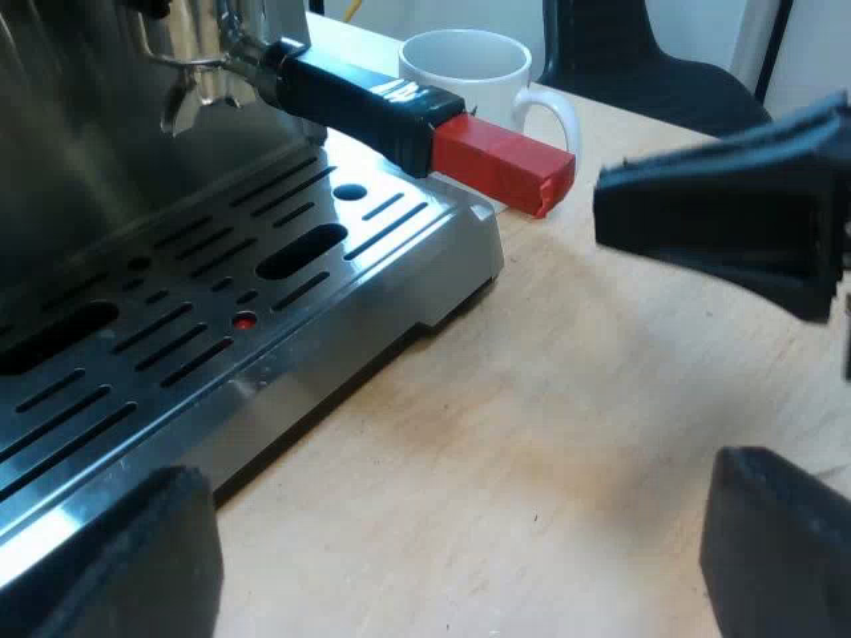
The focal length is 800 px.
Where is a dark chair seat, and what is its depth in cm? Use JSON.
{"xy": [638, 60], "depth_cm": 104.7}
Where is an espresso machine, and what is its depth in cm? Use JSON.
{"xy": [80, 146], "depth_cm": 36.0}
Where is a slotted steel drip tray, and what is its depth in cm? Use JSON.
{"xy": [200, 332], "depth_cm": 34.5}
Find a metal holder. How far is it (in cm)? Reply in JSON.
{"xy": [213, 60], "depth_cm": 31.7}
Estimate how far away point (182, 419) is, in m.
0.310
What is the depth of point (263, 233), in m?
0.403
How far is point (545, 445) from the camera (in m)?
0.379
